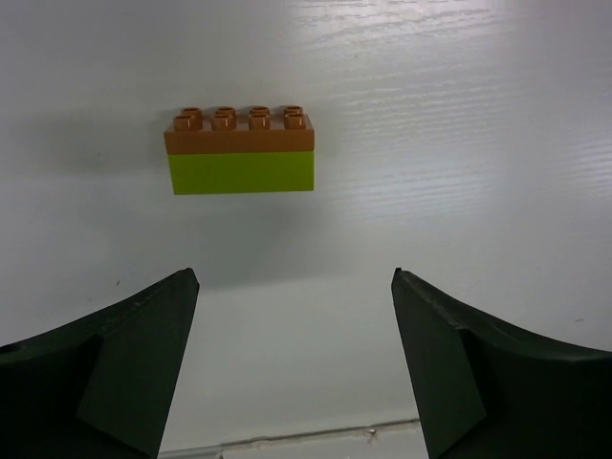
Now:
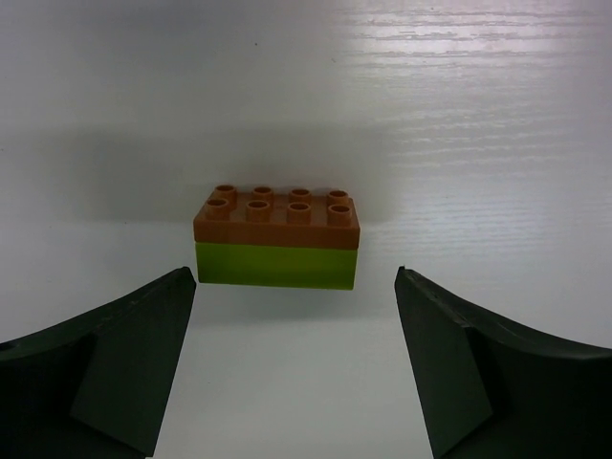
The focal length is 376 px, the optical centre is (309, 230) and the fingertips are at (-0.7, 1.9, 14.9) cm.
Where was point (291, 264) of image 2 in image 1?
[257, 169]
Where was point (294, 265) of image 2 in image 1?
[259, 169]
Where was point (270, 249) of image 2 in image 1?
[236, 155]
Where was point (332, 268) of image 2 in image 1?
[292, 170]
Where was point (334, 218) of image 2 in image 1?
[290, 123]
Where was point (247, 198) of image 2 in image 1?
[211, 116]
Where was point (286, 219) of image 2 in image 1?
[248, 127]
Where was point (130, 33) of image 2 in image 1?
out of view
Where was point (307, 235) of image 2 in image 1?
[268, 139]
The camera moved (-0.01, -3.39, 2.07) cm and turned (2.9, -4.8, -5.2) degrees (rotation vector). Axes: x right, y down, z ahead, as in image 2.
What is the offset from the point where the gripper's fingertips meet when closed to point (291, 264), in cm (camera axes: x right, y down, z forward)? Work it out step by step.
Match in image 1: (257, 169)
Lens distortion: small
With the camera's turn undone = (257, 169) rotated by (-2.9, 4.8, 5.2) degrees = (294, 186)
Disparity in y = 186 − 264 = -78 px
Pixels from centre = 186 − 230 = -44 px
Depth = (focal length × move down − pixels from centre × move ahead) / disparity = (376 × (-3.39) − (-44) × 2.07) / (-78) = (-1274.64 − (-91.08)) / (-78) = -1183.56 / (-78) = 15.2 cm
Right of the camera = (x − centre x) × depth / focal length = (291 − 309) × 15.2 / 376 = -0.7 cm
Down from the camera = (y − centre y) × depth / focal length = (264 − 230) × 15.2 / 376 = 1.4 cm
Offset = (right, down, depth) − fingertips = (-0.7, 1.4, 15.2) − (-0.7, 1.9, 14.9) = (0.0, -0.5, 0.3) cm
Between the fingers? yes
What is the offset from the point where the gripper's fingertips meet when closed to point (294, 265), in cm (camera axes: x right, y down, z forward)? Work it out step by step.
Match in image 1: (259, 169)
Lens distortion: small
With the camera's turn undone = (259, 169) rotated by (-2.9, 4.8, 5.2) degrees = (296, 186)
Disparity in y = 186 − 265 = -79 px
Pixels from centre = 186 − 230 = -44 px
Depth = (focal length × move down − pixels from centre × move ahead) / disparity = (376 × (-3.39) − (-44) × 2.07) / (-79) = (-1274.64 − (-91.08)) / (-79) = -1183.56 / (-79) = 15.0 cm
Right of the camera = (x − centre x) × depth / focal length = (294 − 309) × 15.0 / 376 = -0.6 cm
Down from the camera = (y − centre y) × depth / focal length = (265 − 230) × 15.0 / 376 = 1.4 cm
Offset = (right, down, depth) − fingertips = (-0.6, 1.4, 15.0) − (-0.7, 1.9, 14.9) = (0.1, -0.5, 0.1) cm
Between the fingers? yes
